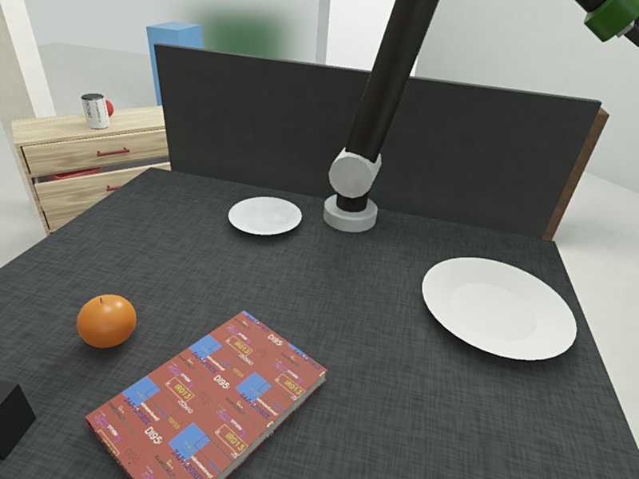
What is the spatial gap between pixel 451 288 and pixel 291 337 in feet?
0.948

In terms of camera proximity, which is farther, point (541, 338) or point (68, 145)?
point (68, 145)

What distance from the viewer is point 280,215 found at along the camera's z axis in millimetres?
863

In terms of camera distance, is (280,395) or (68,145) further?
(68,145)

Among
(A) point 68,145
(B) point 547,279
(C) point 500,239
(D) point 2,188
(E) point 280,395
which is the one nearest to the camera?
(E) point 280,395

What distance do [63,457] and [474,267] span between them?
64.5 centimetres

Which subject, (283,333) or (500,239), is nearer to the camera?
(283,333)

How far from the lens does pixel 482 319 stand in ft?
2.121

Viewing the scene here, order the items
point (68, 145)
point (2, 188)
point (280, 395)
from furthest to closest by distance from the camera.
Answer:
point (2, 188) → point (68, 145) → point (280, 395)

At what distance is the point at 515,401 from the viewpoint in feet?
1.743

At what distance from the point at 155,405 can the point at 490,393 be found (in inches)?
16.16

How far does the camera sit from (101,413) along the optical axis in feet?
1.499

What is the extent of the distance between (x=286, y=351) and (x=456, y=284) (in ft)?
1.080

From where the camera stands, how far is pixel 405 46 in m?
0.648

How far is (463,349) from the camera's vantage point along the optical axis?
1.965 feet

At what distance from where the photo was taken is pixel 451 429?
494mm

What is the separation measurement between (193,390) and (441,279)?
0.429 m

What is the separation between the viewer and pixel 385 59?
26.26 inches

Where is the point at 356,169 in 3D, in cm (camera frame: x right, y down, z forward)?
(6.8, -12.8, 76.4)

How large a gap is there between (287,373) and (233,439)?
10.2 cm

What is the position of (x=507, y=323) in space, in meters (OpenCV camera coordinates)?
(0.290, 0.130, 0.643)

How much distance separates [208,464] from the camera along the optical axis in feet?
1.380

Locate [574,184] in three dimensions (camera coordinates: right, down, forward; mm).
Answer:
(1186, -254, 1941)
